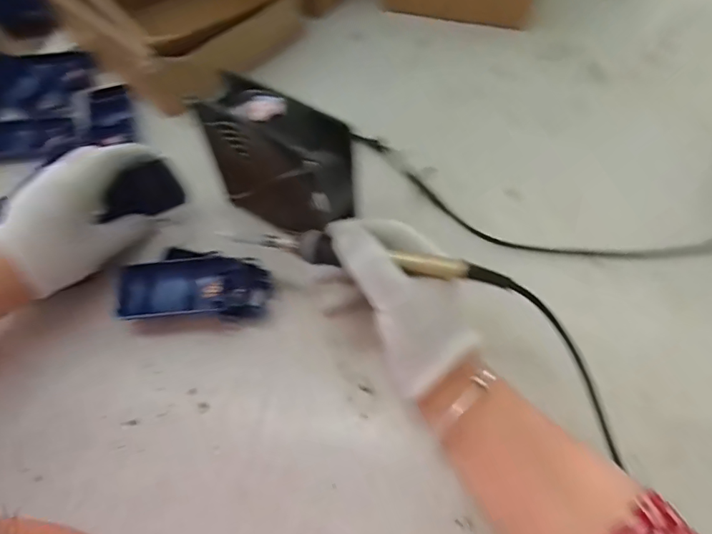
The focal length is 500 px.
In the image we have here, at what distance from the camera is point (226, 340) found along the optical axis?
0.383 metres

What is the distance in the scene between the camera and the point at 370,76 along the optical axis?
533 mm

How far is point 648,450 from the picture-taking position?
32.6 centimetres

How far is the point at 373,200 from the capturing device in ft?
1.320

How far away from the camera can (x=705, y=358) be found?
357mm

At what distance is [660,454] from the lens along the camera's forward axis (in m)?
0.327

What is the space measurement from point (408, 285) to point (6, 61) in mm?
446

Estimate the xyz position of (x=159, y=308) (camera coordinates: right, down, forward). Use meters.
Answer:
(-0.147, 0.031, 0.376)

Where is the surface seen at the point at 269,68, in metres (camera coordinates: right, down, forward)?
(-0.090, -0.207, 0.522)

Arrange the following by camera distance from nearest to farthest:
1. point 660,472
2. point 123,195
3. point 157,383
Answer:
point 660,472, point 157,383, point 123,195

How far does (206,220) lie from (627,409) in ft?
1.163

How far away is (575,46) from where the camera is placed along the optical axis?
54.5 centimetres

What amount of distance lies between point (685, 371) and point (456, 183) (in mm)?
237

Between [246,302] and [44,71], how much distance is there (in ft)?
1.049

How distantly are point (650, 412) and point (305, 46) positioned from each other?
0.474 meters

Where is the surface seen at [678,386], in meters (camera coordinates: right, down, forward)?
(0.225, 0.083, 0.348)

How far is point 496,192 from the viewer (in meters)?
0.461

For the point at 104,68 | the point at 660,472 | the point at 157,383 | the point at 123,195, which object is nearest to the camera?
the point at 660,472

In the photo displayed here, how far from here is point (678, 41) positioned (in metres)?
0.566

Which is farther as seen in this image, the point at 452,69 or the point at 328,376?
the point at 452,69

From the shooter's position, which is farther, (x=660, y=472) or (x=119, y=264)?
(x=119, y=264)

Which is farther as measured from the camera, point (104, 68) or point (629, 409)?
point (104, 68)

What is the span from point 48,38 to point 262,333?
0.404m
